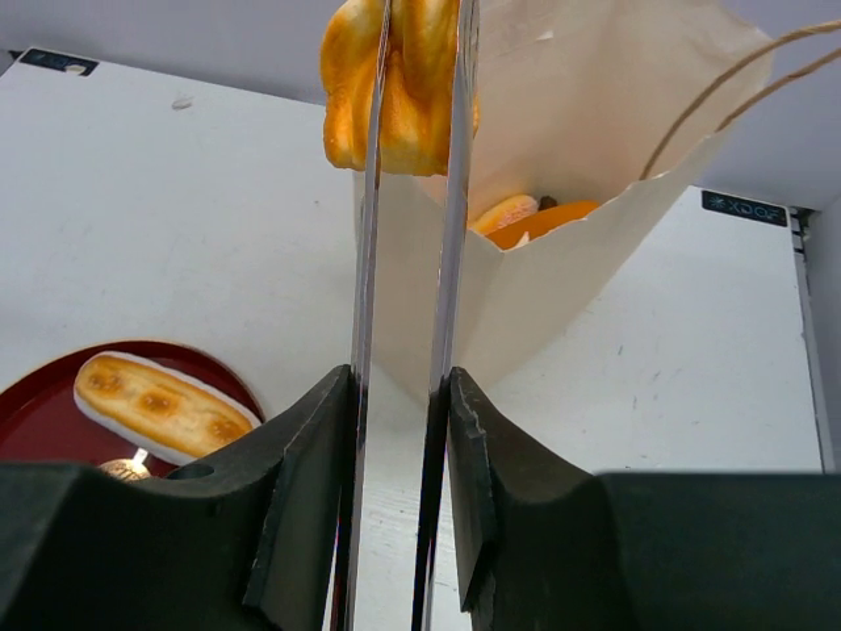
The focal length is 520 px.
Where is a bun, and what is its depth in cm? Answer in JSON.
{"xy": [176, 417], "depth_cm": 45.6}
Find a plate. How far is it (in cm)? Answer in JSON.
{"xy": [42, 423], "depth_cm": 49.2}
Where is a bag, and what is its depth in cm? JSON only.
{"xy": [585, 79], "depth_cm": 44.2}
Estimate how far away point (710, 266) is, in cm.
62.1
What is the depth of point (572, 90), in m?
0.449
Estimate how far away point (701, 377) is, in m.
0.549
